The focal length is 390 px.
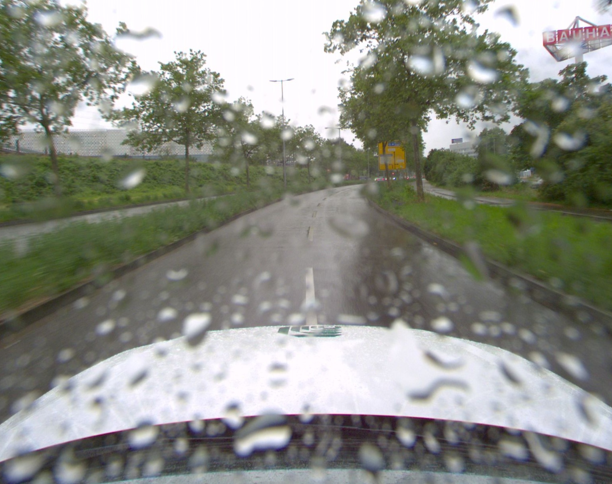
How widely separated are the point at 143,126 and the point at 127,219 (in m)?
28.7

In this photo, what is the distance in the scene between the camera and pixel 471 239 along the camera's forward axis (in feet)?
26.8

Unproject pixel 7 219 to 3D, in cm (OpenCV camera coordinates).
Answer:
(-1099, -88, 1425)

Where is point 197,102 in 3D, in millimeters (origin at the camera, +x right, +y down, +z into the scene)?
(-9759, -12405, 33268)

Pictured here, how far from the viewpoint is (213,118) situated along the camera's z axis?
32833mm

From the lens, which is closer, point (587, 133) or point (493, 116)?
point (493, 116)

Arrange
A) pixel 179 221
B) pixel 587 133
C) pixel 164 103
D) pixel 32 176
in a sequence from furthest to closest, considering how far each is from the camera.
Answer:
pixel 32 176 > pixel 164 103 > pixel 587 133 > pixel 179 221

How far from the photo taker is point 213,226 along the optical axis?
11984mm

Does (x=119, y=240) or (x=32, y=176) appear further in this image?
(x=32, y=176)

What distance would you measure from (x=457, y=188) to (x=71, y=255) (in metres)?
34.6

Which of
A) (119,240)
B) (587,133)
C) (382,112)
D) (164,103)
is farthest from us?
(164,103)

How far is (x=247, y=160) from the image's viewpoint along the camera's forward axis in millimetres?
50470

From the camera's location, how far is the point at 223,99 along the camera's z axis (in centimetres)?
3381

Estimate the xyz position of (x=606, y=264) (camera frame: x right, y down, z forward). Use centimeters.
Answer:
(406, 27, 537)

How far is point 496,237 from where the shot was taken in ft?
25.2

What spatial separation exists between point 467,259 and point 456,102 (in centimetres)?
1038

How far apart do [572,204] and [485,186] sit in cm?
1313

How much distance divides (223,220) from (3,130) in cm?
1684

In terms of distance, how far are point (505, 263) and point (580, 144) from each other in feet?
48.2

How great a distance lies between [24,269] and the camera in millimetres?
5118

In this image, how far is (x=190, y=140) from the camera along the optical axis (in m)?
35.3

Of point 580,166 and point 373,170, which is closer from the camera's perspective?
point 580,166

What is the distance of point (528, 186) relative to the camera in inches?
942
